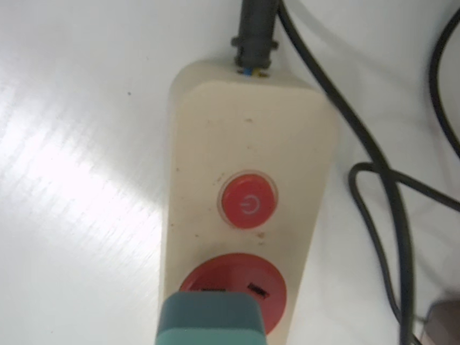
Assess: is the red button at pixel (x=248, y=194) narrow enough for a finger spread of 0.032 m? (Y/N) Y.
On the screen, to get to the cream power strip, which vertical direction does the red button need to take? Up.
